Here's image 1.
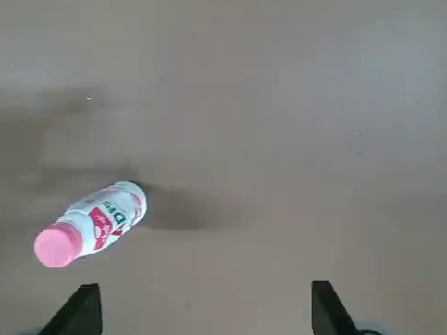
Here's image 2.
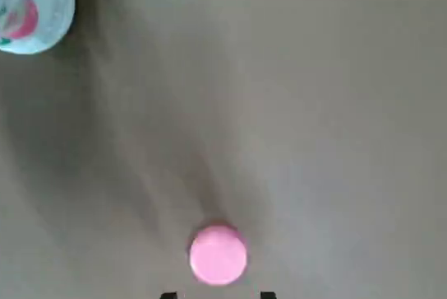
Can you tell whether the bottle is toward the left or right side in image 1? left
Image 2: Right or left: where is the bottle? left
